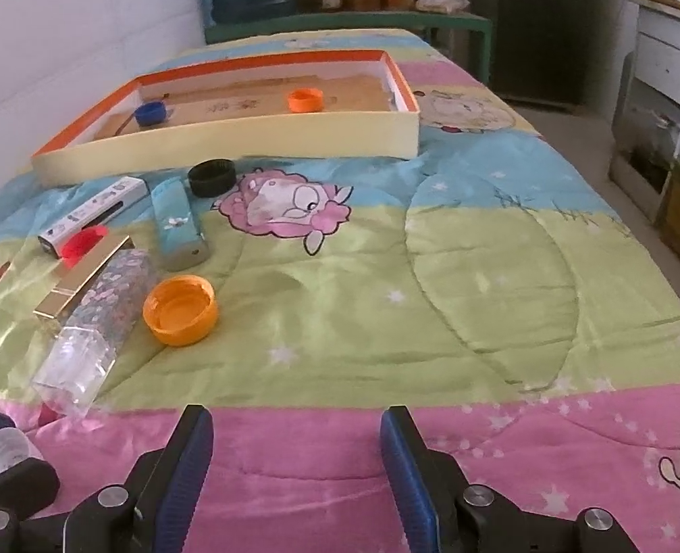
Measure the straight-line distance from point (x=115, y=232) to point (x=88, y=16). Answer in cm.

47.5 cm

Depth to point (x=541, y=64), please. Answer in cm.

182.6 cm

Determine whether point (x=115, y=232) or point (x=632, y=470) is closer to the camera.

point (x=632, y=470)

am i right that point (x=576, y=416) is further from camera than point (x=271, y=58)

no

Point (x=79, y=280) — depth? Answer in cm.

16.5 cm

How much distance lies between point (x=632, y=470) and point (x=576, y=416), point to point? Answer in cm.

3.1 cm

